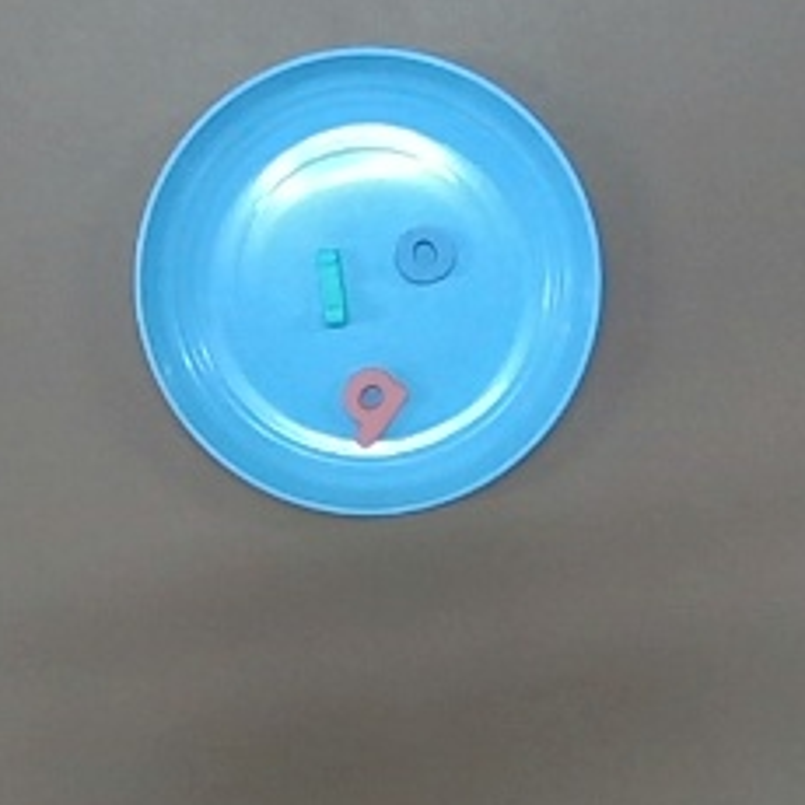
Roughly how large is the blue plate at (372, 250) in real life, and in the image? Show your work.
Real size ≈ 19.6 cm
Edges: (369, 50), (369, 512)
Size in the image = 512 - 50 = 462 px
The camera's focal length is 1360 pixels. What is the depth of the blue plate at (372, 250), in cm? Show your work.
Depth = focal length × real size / size in the image = 1360 × 19.6 / 462 = 57.7 cm
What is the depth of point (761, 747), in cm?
61.9
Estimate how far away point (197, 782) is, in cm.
62.1
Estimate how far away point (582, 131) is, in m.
0.589
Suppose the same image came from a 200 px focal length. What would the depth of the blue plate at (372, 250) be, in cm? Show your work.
Depth = focal length × real size / size in the image = 200 × 19.6 / 462 = 8.5 cm
